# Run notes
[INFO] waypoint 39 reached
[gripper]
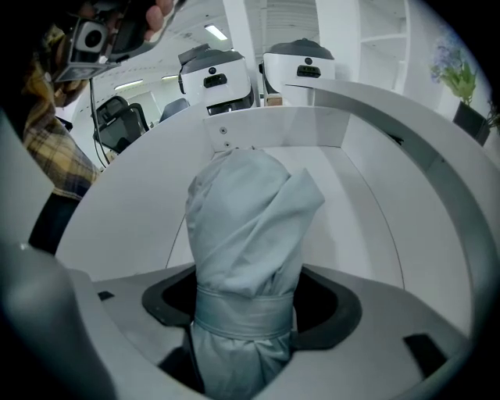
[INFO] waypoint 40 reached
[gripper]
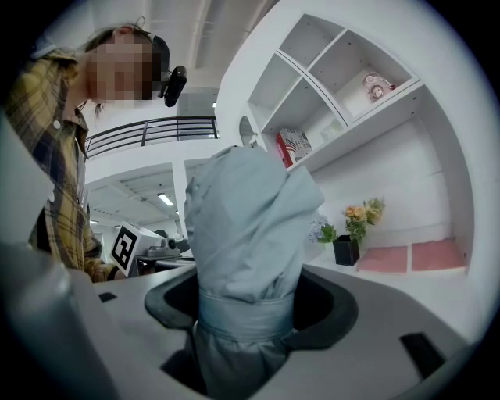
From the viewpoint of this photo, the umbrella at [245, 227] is 2.7 inches away.
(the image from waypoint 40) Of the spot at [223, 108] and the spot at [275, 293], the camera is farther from the spot at [223, 108].
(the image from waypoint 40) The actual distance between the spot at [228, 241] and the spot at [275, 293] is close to 1.8 inches.
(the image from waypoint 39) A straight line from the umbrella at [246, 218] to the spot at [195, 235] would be 1.6 inches long.
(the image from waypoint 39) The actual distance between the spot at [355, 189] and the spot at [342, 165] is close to 2.2 inches.
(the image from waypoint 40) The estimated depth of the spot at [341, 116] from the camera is 10.9 inches.
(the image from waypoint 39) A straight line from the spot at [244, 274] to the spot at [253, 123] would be 9.2 inches long.
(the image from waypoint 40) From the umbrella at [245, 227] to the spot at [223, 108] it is 99.6 inches.
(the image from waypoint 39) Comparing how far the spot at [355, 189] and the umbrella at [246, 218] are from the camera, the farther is the spot at [355, 189].
